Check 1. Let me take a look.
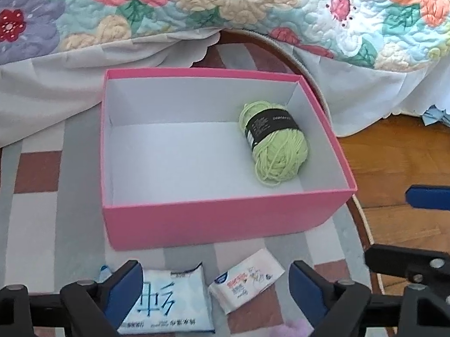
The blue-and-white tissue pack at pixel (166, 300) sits 33.7 cm from the camera.
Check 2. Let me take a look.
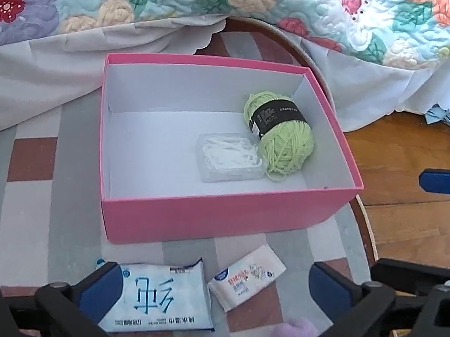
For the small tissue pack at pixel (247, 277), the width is 4.3 cm.
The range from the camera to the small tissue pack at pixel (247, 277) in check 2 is 35.5 cm.
